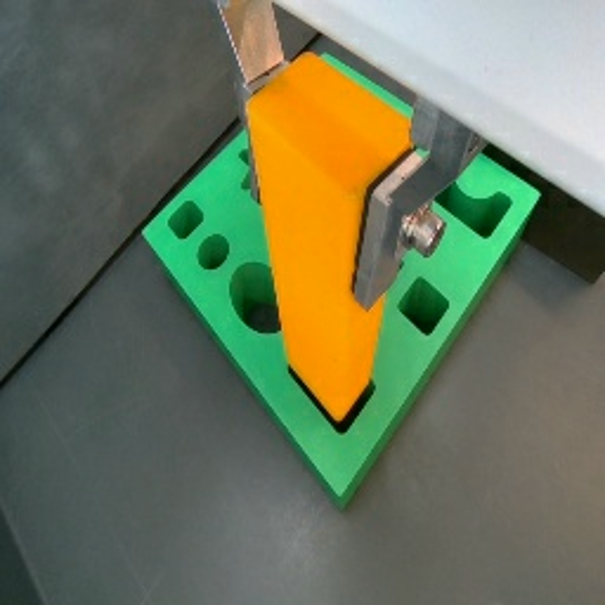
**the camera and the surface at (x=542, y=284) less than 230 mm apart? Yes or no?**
no

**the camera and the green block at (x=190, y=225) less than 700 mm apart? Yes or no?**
yes

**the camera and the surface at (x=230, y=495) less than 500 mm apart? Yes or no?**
yes

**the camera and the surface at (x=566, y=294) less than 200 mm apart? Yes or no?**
no

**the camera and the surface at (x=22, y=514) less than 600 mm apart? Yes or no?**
yes

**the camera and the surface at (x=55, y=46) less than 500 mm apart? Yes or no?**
yes

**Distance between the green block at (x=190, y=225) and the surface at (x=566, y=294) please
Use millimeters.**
321

